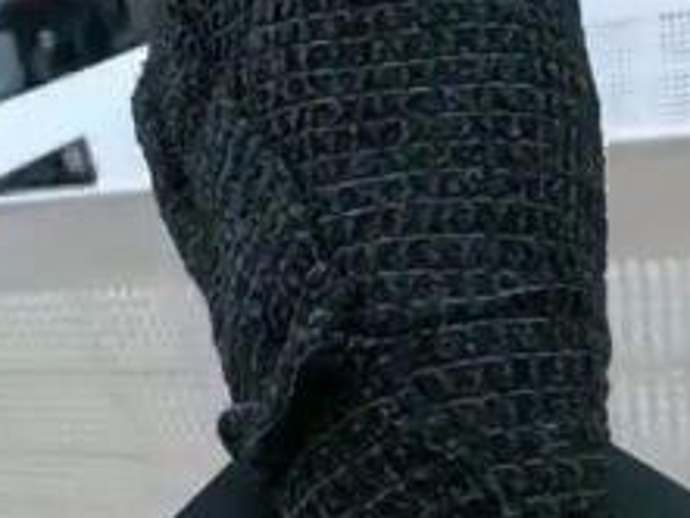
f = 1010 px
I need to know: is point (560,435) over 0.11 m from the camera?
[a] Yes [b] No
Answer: b
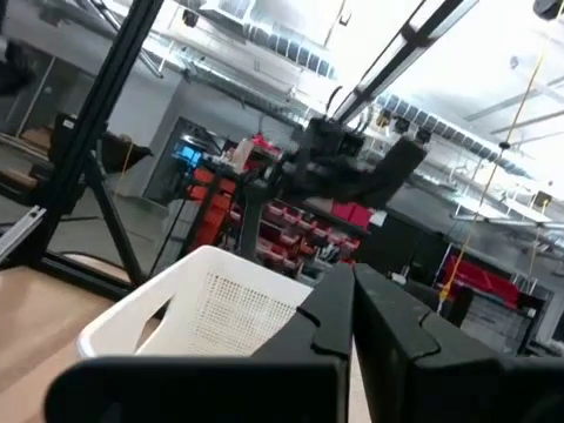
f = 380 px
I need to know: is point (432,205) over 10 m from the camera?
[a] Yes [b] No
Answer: b
